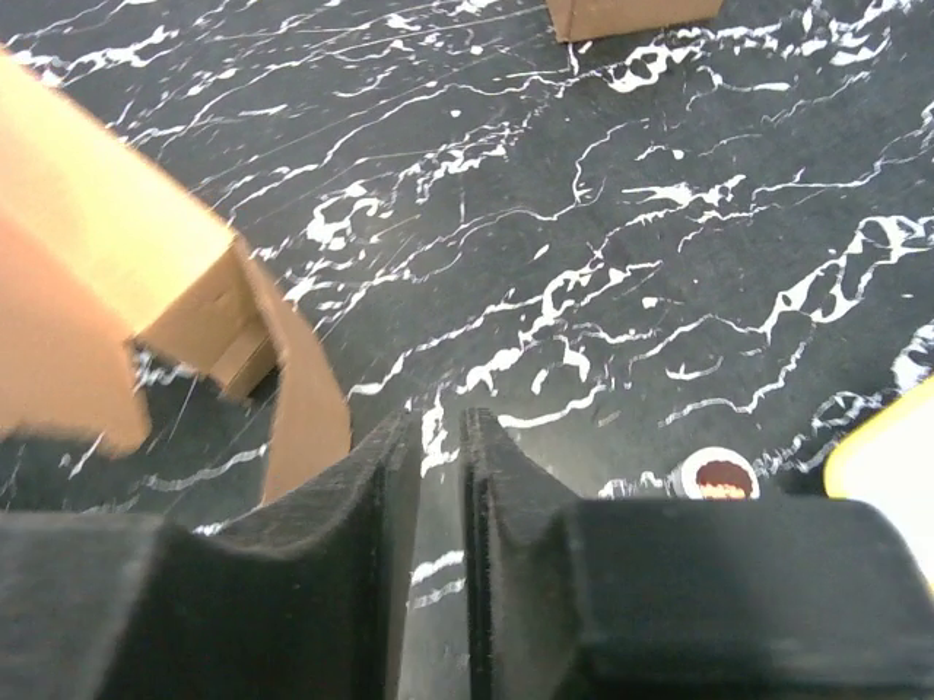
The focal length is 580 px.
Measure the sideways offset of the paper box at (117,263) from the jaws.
Left: 11.5 cm
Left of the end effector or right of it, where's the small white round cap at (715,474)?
Right
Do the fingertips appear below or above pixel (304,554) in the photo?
Above
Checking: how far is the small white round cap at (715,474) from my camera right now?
~23.8 cm
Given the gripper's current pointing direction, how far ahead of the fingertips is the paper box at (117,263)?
~7.4 cm
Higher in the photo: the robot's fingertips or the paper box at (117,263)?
The paper box at (117,263)
